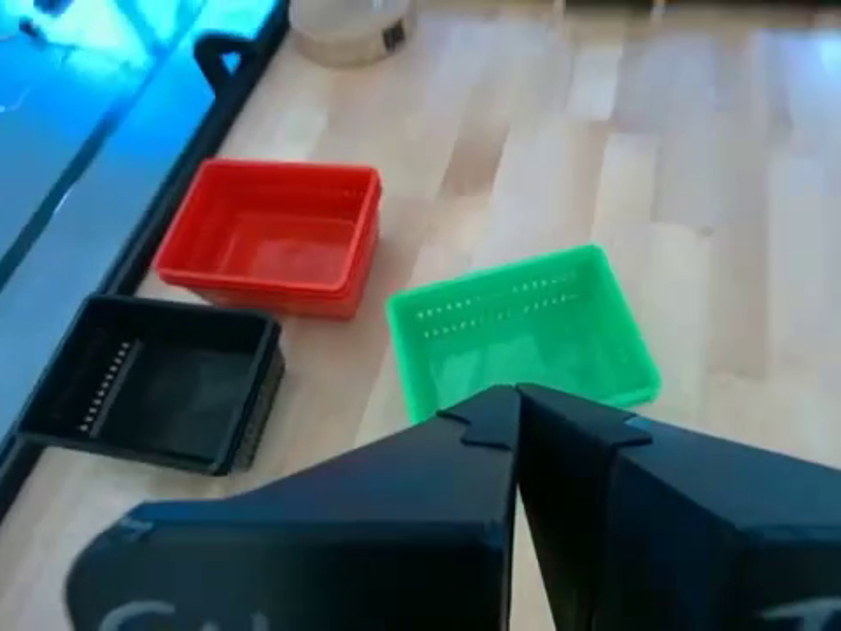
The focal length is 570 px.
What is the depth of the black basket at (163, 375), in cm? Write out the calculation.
Real span ≈ 15.2 cm
Edges: (54, 360), (272, 400)
Apparent span = sqrt((272 - 54)^2 + (400 - 360)^2) = 222 px
Distance from the camera = focal length * real span / apparent span = 570 * 15.2 / 222 = 39.0 cm
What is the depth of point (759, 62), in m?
0.519
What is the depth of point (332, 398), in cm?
40.3
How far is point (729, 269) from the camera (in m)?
0.422
